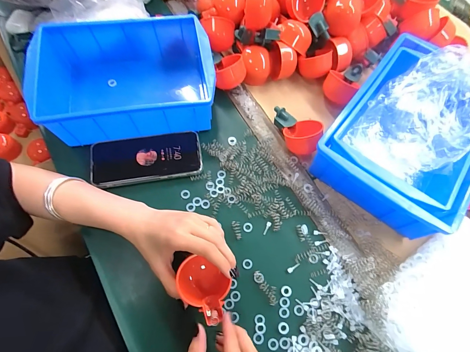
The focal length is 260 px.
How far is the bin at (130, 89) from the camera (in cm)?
41.3
